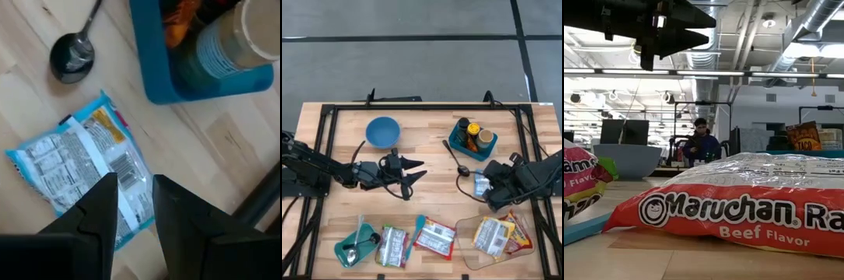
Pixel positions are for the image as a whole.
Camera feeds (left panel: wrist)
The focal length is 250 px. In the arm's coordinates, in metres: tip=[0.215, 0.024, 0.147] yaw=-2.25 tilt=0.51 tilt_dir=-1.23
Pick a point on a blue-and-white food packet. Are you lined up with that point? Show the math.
Blue-and-white food packet: at (80, 165)
Where the gripper would land: (85, 171)
Gap right in the picture: about -0.004 m
Gap up in the picture: about 0.005 m
Picture right, in the arm's axes = (cos(yaw), sin(yaw)) = (cos(-2.25), sin(-2.25)) = (-0.628, -0.778)
Picture up, in the arm's axes = (-sin(yaw), cos(yaw)) = (0.778, -0.628)
Move = gap right * picture right + gap up * picture up = -0.004 * (-0.628, -0.778) + 0.005 * (0.778, -0.628) = (0.006, 0.000) m
New position = tip + move = (0.215, 0.024) + (0.006, 0.000) = (0.221, 0.024) m
Distance to move = sqrt(0.006^2 + 0.000^2) = 0.006 m
Lined up (within 0.02 m)? 0.006 < 0.02, so yes
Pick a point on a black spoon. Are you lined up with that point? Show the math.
Black spoon: at (71, 53)
Where the gripper would land: (85, 171)
Gap right in the picture: about -0.012 m
Gap up in the picture: about 0.112 m
Picture right, in the arm's axes = (cos(yaw), sin(yaw)) = (cos(-2.25), sin(-2.25)) = (-0.628, -0.778)
Picture up, in the arm's axes = (-sin(yaw), cos(yaw)) = (0.778, -0.628)
Move = gap right * picture right + gap up * picture up = -0.012 * (-0.628, -0.778) + 0.112 * (0.778, -0.628) = (0.095, -0.061) m
New position = tip + move = (0.215, 0.024) + (0.095, -0.061) = (0.310, -0.037) m
Distance to move = sqrt(0.095^2 + (-0.061)^2) = 0.113 m
Lined up (within 0.02 m)? 0.113 >= 0.02, so no
